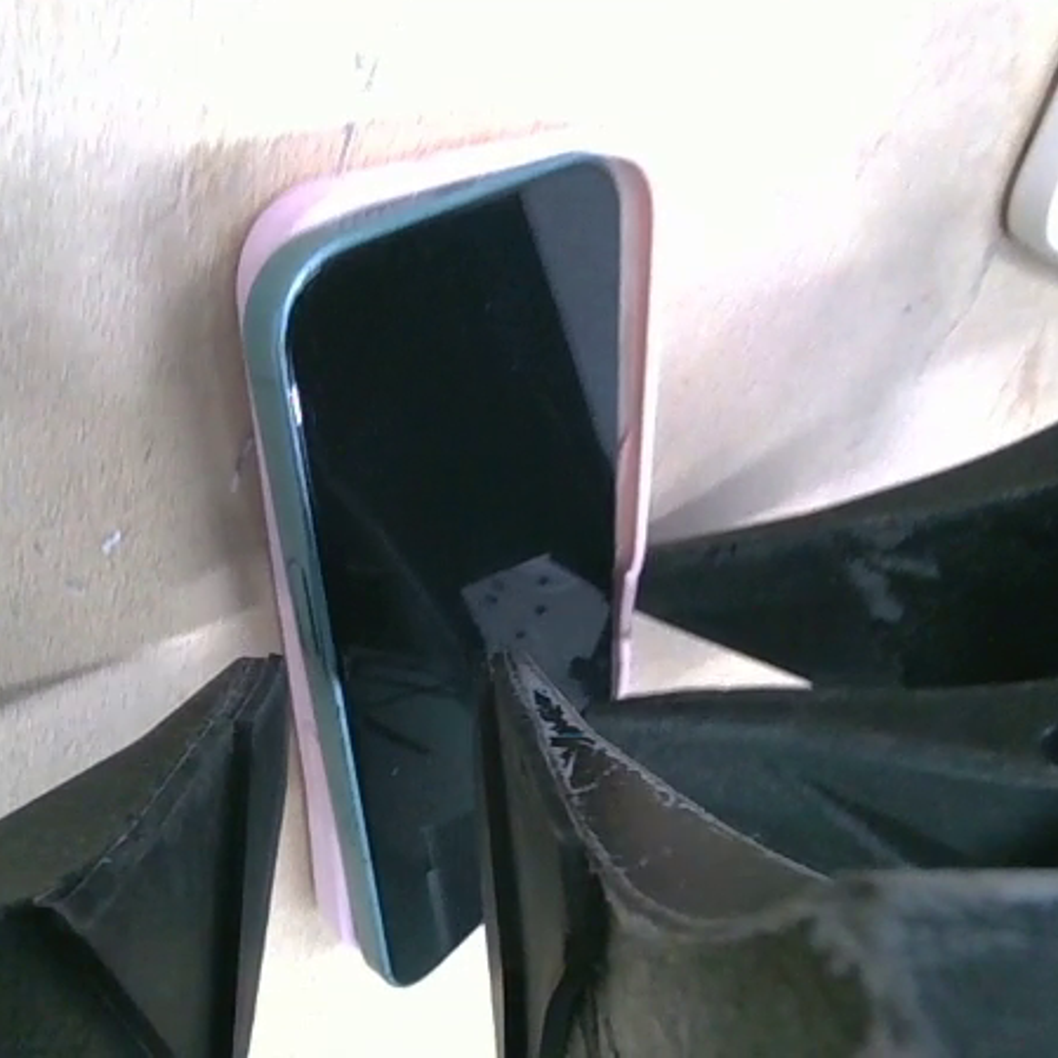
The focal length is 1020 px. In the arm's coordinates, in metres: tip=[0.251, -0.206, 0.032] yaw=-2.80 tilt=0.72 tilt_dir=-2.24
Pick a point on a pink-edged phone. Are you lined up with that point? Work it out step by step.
Pink-edged phone: at (446, 274)
Where the gripper would land if it went straight down: (349, 643)
Gap right in the image ~ 0.022 m
Gap up in the image ~ 0.052 m
Image right, in the arm's axes = (cos(yaw), sin(yaw)) = (cos(-2.80), sin(-2.80)) = (-0.942, -0.335)
Image up, in the arm's axes = (-sin(yaw), cos(yaw)) = (0.335, -0.942)
Move = gap right * image right + gap up * image up = 0.022 * (-0.942, -0.335) + 0.052 * (0.335, -0.942) = (-0.003, -0.056) m
New position = tip + move = (0.251, -0.206) + (-0.003, -0.056) = (0.248, -0.262) m
Distance to move = sqrt((-0.003)**2 + (-0.056)**2) = 0.056 m
Lined up (within 0.02 m)? 0.056 >= 0.02, so no
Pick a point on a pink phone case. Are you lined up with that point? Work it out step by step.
Pink phone case: at (335, 196)
Where the gripper would land if it went straight down: (349, 643)
Gap right in the image ~ 0.008 m
Gap up in the image ~ 0.063 m
Image right, in the arm's axes = (cos(yaw), sin(yaw)) = (cos(-2.80), sin(-2.80)) = (-0.942, -0.335)
Image up, in the arm's axes = (-sin(yaw), cos(yaw)) = (0.335, -0.942)
Move = gap right * image right + gap up * image up = 0.008 * (-0.942, -0.335) + 0.063 * (0.335, -0.942) = (0.014, -0.062) m
New position = tip + move = (0.251, -0.206) + (0.014, -0.062) = (0.265, -0.268) m
Distance to move = sqrt(0.014**2 + (-0.062)**2) = 0.064 m
Lined up (within 0.02 m)? 0.064 >= 0.02, so no
